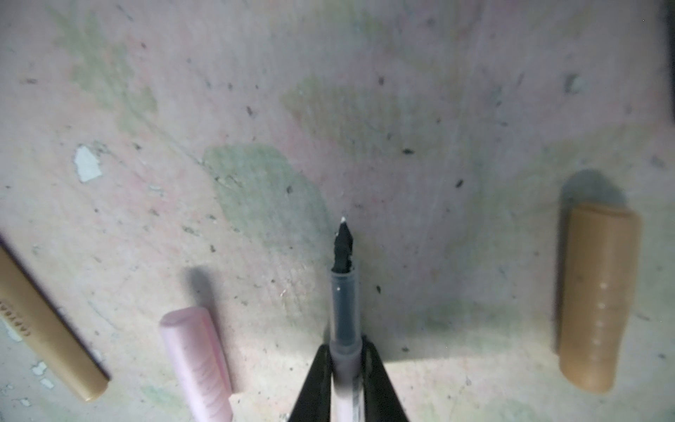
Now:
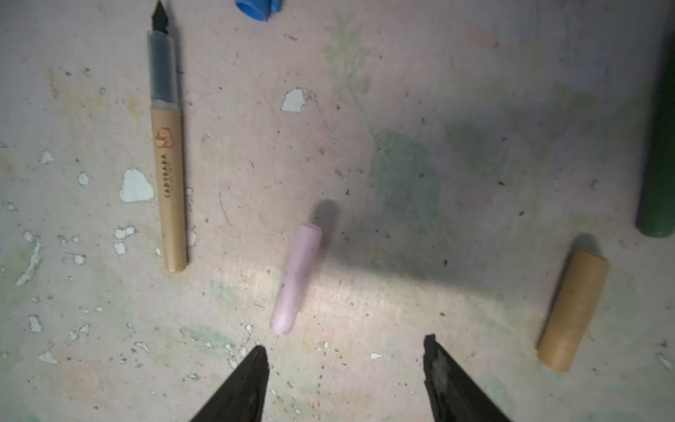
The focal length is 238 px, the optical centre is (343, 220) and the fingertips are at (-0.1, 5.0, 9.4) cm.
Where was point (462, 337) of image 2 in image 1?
[445, 368]
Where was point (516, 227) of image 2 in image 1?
[460, 206]
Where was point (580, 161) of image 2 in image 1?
[527, 57]
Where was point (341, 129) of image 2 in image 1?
[158, 174]
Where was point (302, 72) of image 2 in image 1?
[71, 122]
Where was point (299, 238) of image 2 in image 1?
[167, 341]
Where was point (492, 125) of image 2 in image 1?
[353, 66]
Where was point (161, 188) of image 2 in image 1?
[16, 328]
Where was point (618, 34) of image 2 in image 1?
out of view
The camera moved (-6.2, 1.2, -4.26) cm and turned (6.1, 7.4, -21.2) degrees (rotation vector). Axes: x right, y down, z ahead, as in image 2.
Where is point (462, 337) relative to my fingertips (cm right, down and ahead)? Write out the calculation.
In image 1: (445, 368)
Lens distortion: small
Without the rotation = (445, 368) rotated by (-6.1, -7.4, 21.2) degrees = (351, 423)
Parallax in x = 351 − 462 = -111 px
Pixels from centre = 351 − 343 = 8 px
Depth = (focal length × move right − pixels from centre × move ahead) / parallax = (238 × (-6.2) − 8 × (-4.26)) / (-111) = (-1475.6 − (-34.08)) / (-111) = -1441.52 / (-111) = 13.0 cm
Right of the camera ≈ 6.5 cm
Down from the camera ≈ 6.0 cm
From the fingertips = (right, down, depth) − fingertips = (6.5, 6.0, 13.0) − (-0.1, 5.0, 9.4) = (6.6, 1.0, 3.6) cm
Between the fingers? no
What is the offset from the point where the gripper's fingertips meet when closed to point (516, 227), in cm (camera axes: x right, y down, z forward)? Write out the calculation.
In image 1: (460, 206)
Lens distortion: small
Without the rotation = (460, 206) rotated by (-6.1, -7.4, 21.2) degrees = (418, 267)
Parallax in x = 418 − 516 = -98 px
Pixels from centre = 418 − 343 = 75 px
Depth = (focal length × move right − pixels from centre × move ahead) / parallax = (238 × (-6.2) − 75 × (-4.26)) / (-98) = (-1475.6 − (-319.5)) / (-98) = -1156.1 / (-98) = 11.8 cm
Right of the camera = (x − centre x) × depth / focal length = (516 − 343) × 11.8 / 238 = 8.6 cm
Down from the camera = (y − centre y) × depth / focal length = (227 − 220) × 11.8 / 238 = 0.3 cm
From the fingertips = (right, down, depth) − fingertips = (8.6, 0.3, 11.8) − (-0.1, 5.0, 9.4) = (8.7, -4.7, 2.4) cm
Between the fingers? no
